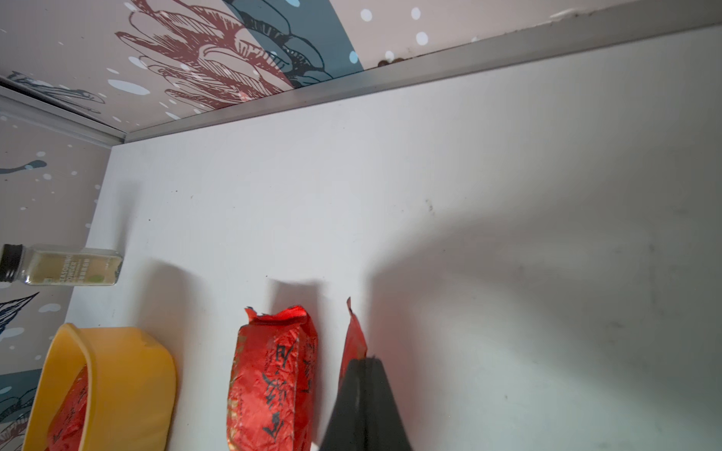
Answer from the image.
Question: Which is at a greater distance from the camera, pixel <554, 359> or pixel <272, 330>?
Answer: Pixel <272, 330>.

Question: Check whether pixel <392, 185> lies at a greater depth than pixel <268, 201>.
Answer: Nope.

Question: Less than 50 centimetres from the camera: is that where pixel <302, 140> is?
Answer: Yep.

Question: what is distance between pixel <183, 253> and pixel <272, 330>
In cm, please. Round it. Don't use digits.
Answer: Nineteen centimetres.

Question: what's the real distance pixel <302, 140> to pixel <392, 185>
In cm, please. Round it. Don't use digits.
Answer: Ten centimetres.

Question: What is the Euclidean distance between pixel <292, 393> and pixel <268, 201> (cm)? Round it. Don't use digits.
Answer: Fourteen centimetres.

